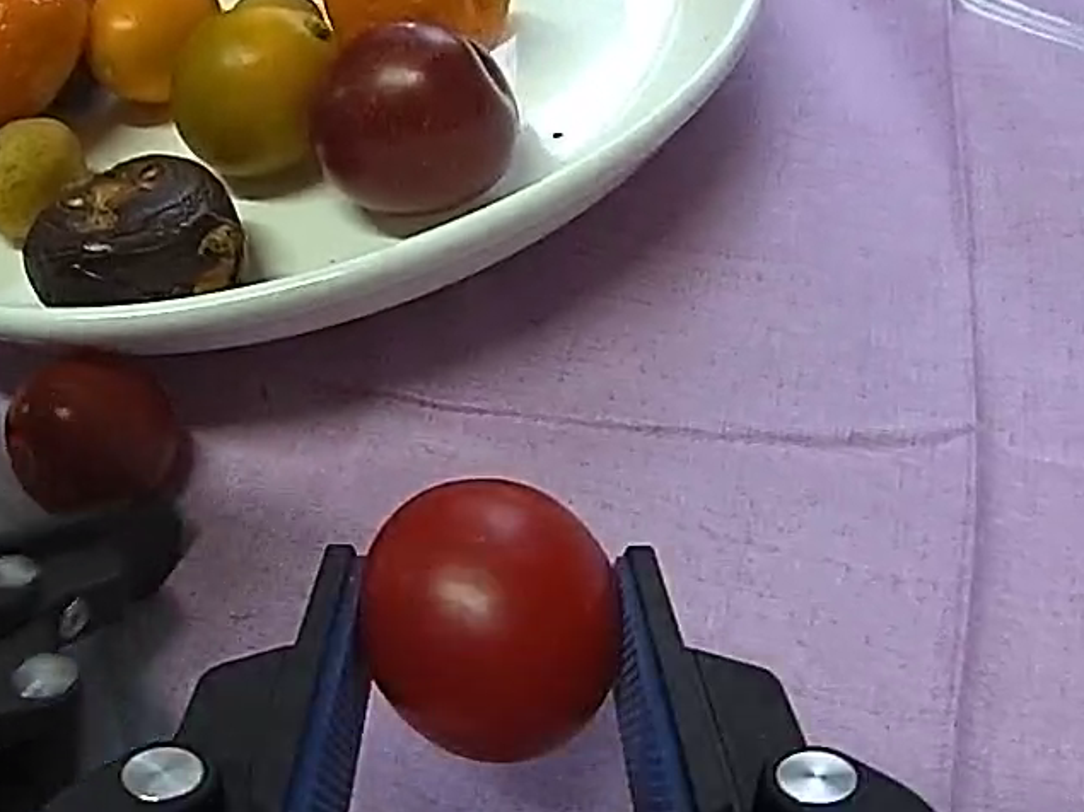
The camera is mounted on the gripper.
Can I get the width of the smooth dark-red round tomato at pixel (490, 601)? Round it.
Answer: 3 cm.
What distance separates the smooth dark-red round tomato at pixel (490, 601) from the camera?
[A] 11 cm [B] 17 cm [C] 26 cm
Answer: A
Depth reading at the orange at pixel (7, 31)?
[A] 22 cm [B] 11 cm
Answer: A
